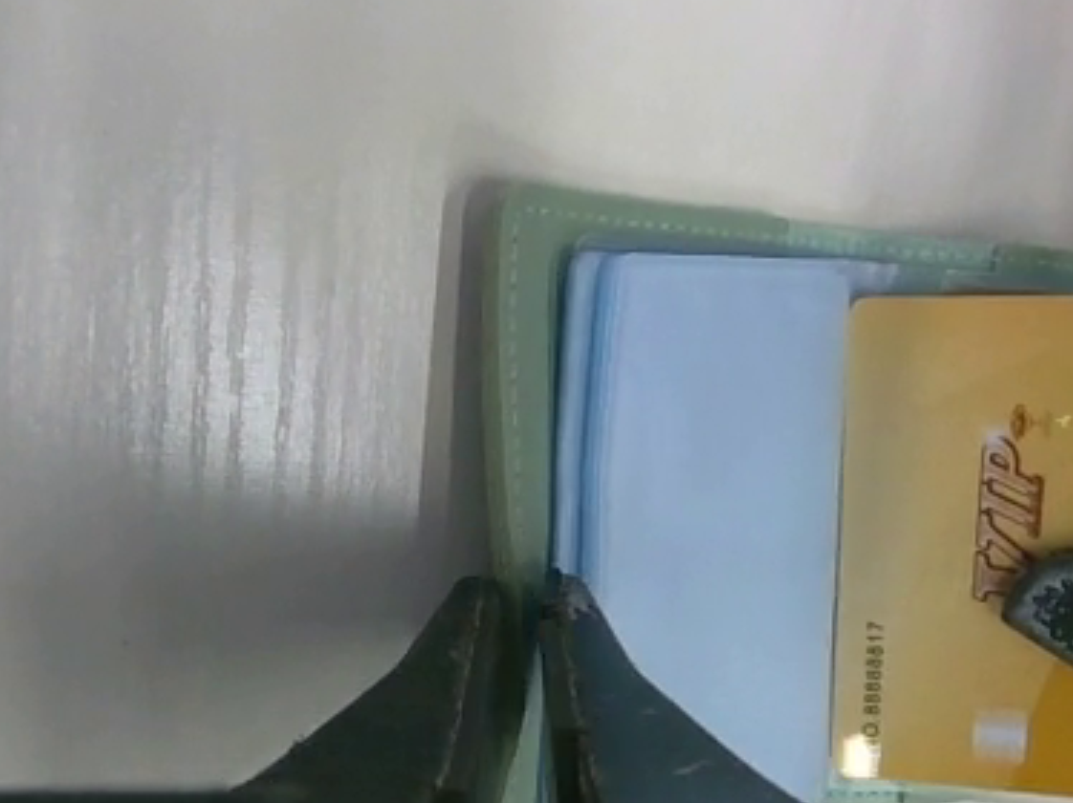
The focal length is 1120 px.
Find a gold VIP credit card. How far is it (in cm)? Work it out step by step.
Location: (1019, 428)
Edge pixels: (1006, 787), (1036, 297)
Span in pixels = √((1036 - 1006)² + (787 - 297)²) = 491 px
Physical span ≈ 7.9 cm
Distance from the camera = focal length · physical span / span in pixels = 1120 · 7.9 / 491 = 18.0 cm
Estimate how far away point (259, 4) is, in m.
0.119
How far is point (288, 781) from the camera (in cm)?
8.1
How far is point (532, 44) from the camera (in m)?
0.140
